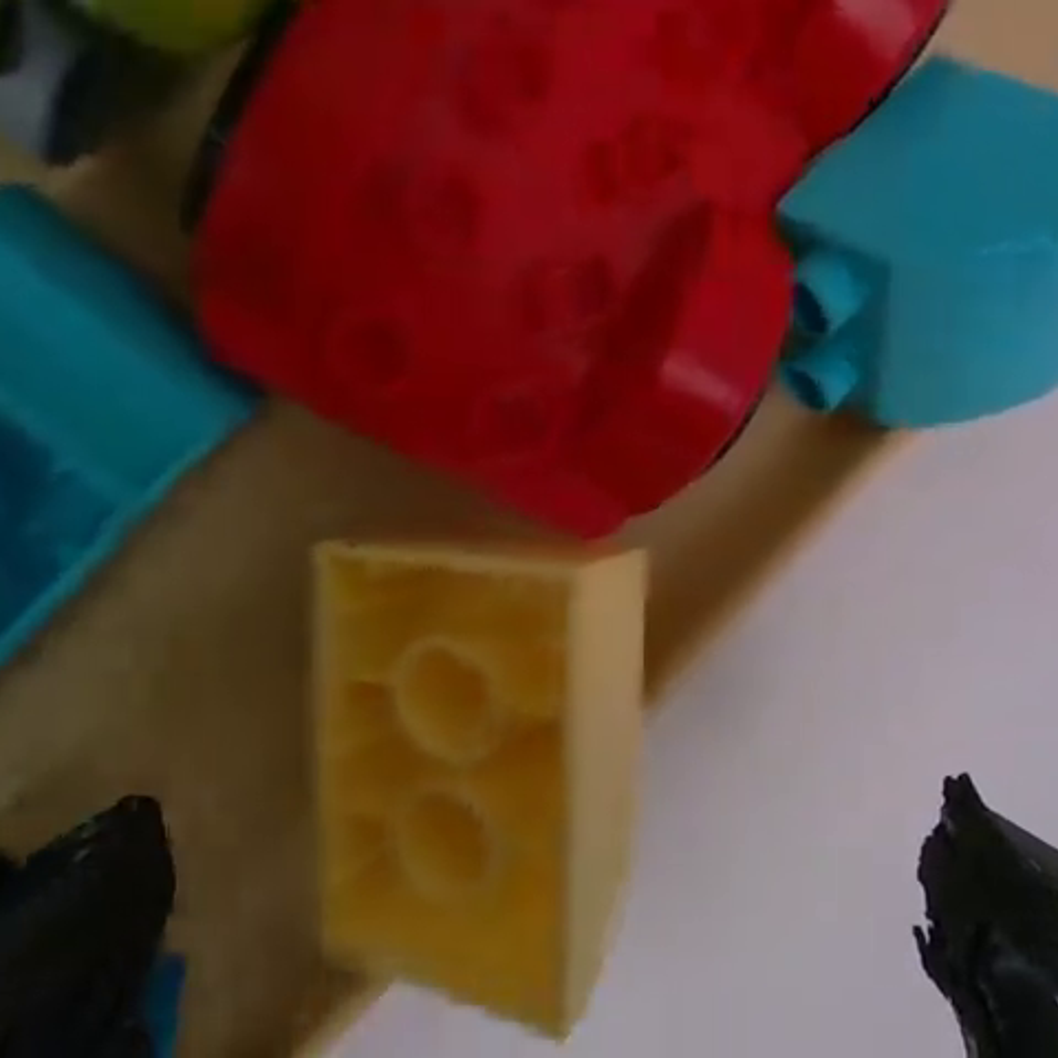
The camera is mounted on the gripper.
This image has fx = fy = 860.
The breadth of the small yellow block at (457, 781) is about 1.4in.
Straight-line distance, the small yellow block at (457, 781) to the blue-green curved block at (1028, 245): 3.2in.
From where the picture was taken, the blue-green curved block at (1028, 245) is about 3.5in away.
